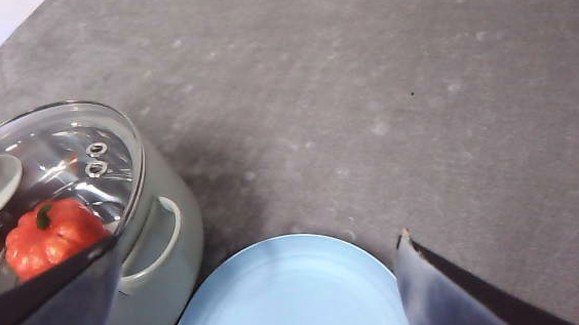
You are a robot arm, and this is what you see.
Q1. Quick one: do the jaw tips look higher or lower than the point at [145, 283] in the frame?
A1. higher

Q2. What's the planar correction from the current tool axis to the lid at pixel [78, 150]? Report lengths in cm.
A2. 17.5 left, 8.4 down

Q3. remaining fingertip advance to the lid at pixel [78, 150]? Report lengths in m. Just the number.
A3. 0.311

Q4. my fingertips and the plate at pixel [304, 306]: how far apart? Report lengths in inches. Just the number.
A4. 1.8

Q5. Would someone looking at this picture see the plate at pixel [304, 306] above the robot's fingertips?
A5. no

